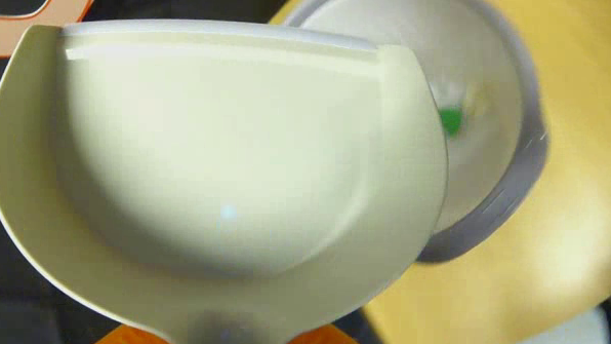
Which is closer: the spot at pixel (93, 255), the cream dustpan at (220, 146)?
spot at pixel (93, 255)
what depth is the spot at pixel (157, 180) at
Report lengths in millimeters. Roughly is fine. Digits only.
139
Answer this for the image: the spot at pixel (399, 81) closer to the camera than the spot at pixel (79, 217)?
no
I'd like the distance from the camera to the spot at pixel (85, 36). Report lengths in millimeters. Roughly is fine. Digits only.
123
